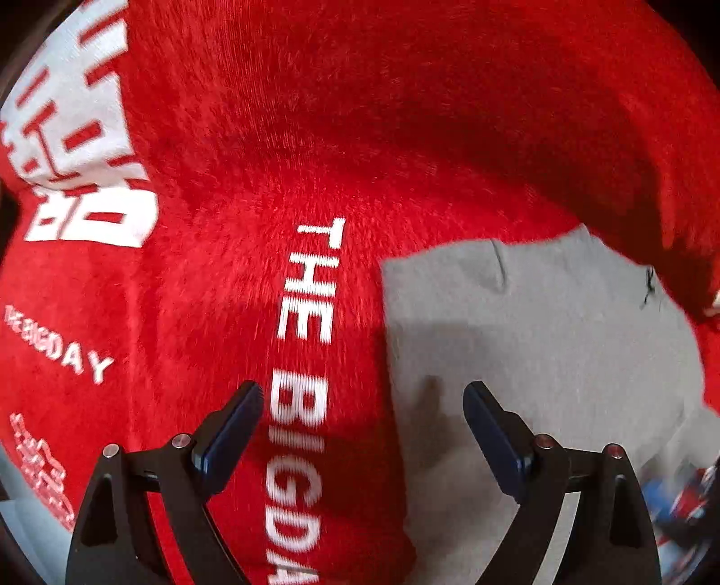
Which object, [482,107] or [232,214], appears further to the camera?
[232,214]

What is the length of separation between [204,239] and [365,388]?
0.581 feet

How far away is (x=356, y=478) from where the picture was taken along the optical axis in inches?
5.59

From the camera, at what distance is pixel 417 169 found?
176mm

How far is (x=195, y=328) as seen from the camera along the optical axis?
0.177 meters

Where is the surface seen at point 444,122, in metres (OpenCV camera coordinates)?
(0.049, -0.109, 0.133)

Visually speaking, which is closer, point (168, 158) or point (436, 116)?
point (436, 116)

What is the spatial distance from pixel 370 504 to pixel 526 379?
4.94 inches

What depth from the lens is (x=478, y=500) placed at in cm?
12.6

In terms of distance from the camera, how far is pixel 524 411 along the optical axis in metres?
0.145

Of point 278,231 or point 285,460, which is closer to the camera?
point 285,460

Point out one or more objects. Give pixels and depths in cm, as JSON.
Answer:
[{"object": "red blanket", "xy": [360, 135], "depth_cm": 15.6}, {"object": "grey garment", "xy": [540, 342], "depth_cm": 16.0}]

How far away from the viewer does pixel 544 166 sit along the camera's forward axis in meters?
0.138

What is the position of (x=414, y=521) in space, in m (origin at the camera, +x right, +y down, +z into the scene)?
(0.032, 0.133, 0.131)

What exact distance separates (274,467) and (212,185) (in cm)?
22.3

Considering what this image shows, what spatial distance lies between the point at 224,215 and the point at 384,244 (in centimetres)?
13.7

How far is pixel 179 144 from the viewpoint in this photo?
6.39 inches

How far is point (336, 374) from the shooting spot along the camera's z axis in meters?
0.162
